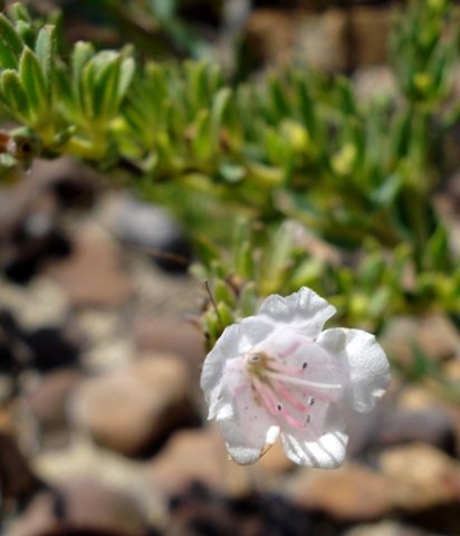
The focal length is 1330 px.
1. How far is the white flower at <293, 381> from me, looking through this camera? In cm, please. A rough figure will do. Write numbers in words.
Sixteen centimetres.
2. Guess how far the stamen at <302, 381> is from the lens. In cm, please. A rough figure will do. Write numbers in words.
Sixteen centimetres.
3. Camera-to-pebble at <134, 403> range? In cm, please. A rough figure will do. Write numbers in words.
Twenty-eight centimetres.
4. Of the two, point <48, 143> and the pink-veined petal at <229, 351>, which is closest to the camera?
The pink-veined petal at <229, 351>.
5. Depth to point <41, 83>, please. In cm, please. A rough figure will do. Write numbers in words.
Sixteen centimetres.
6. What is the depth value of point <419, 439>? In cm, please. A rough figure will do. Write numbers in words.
Twenty-seven centimetres.
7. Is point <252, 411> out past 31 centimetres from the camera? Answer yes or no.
No.
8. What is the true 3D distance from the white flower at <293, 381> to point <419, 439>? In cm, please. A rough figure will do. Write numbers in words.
Twelve centimetres.
